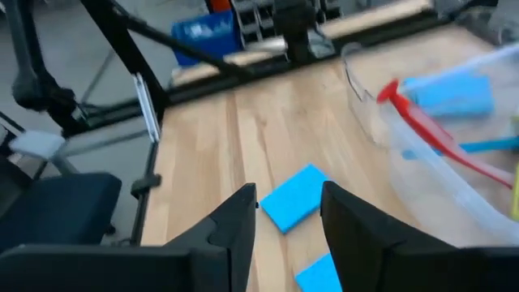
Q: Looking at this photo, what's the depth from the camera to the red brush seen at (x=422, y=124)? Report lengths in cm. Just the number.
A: 27.0
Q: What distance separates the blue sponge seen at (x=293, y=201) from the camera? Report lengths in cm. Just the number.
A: 38.2
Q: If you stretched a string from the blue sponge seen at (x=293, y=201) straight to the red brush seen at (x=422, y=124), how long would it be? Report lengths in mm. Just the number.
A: 194
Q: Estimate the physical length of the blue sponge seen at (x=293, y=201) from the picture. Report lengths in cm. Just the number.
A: 10.4
